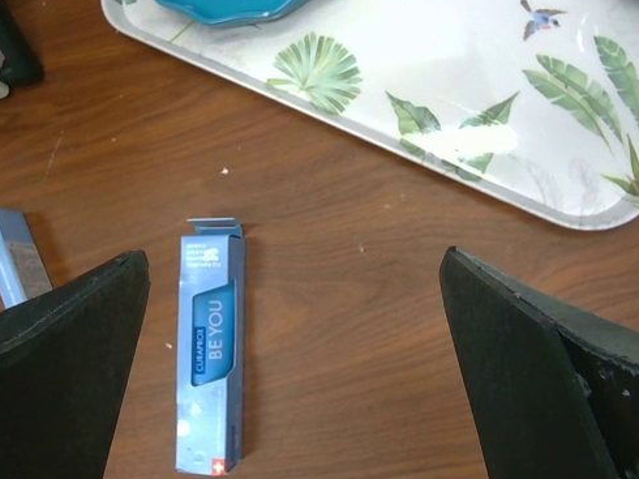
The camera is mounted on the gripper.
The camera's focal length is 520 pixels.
### Suppose the picture is shown in a mirror. Does the floral-patterned tray located at column 476, row 42 then appear on the right?
1. no 2. yes
1

### The floral-patterned tray located at column 476, row 42 would fall on which page of a book spread, right or left, if the image is printed mirrored?
1. right 2. left
2

